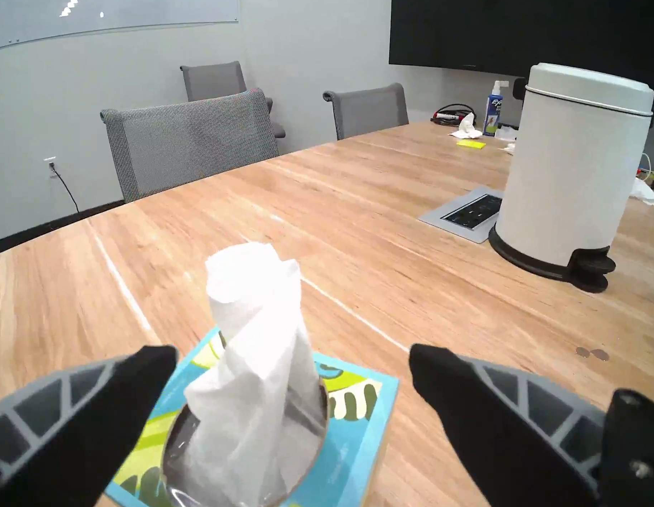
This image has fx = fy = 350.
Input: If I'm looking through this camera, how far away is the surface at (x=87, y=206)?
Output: 213.7 cm
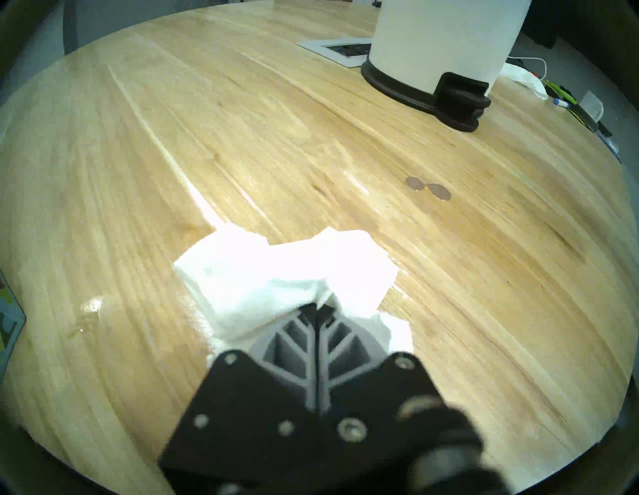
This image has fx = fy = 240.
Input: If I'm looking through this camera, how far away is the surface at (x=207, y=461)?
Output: 4.0 cm
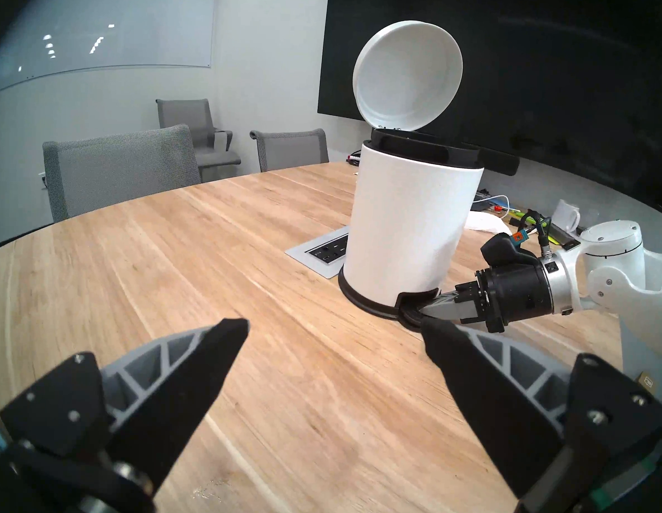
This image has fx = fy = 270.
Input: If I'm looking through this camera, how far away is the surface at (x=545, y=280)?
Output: 28.6 cm
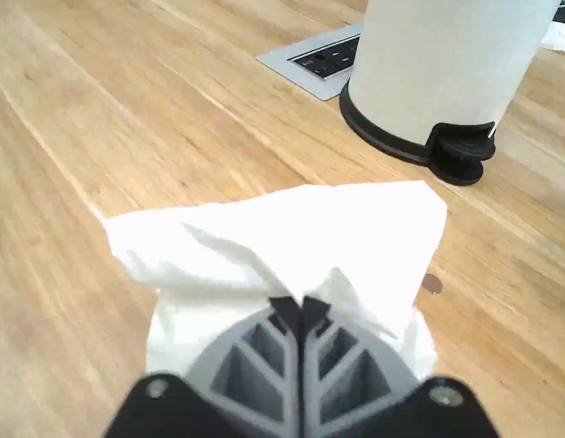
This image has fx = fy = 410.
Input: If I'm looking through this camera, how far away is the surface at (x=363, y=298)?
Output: 11.5 cm
